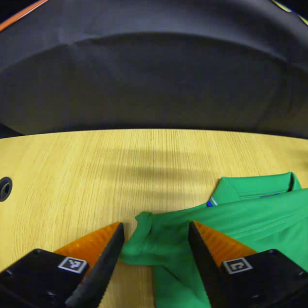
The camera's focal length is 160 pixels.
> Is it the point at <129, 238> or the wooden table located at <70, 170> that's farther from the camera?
wooden table located at <70, 170>
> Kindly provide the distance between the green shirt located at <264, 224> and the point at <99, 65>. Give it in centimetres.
29.0
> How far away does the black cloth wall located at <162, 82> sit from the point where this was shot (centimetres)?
17.9
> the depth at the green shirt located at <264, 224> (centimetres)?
12.8
